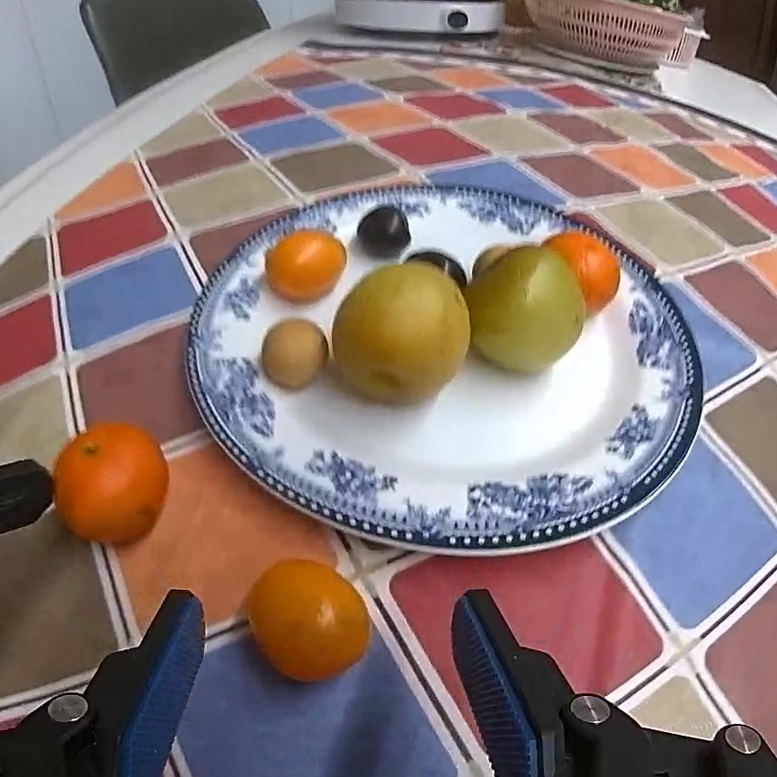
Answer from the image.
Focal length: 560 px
**Question:** Straight-line distance, the blue-and-white plate at 506,463 to the smaller orange at 307,261? Use a full sentence.
**Answer:** The real-world distance between the blue-and-white plate at 506,463 and the smaller orange at 307,261 is approximately 11.7 cm.

**Question:** Find the true width of the smaller orange at 307,261. Use a full sentence.
**Answer:** The real-world width of the smaller orange at 307,261 is close to 3.4 cm.

**Question:** i need the depth for the smaller orange at 307,261
Use a full sentence.
**Answer:** The camera's distance to the smaller orange at 307,261 comes out to 22.5 cm.

